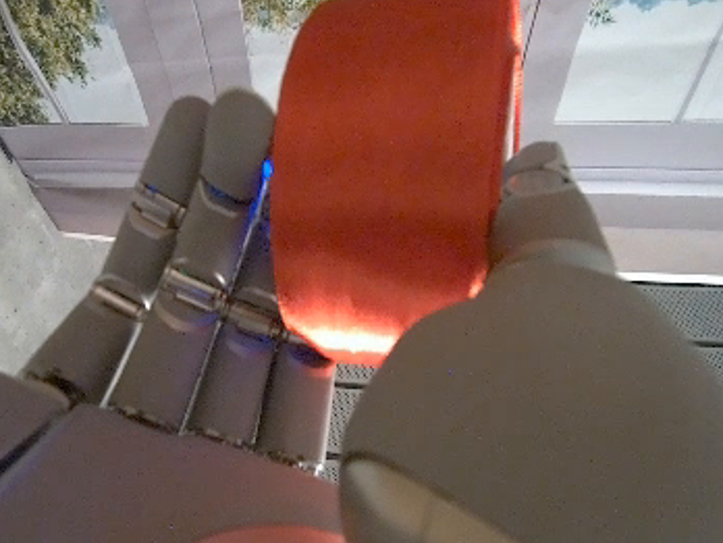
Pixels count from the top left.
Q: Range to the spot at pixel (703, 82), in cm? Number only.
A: 54.2
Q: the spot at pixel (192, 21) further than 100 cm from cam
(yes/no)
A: No
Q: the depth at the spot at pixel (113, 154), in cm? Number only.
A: 63.4
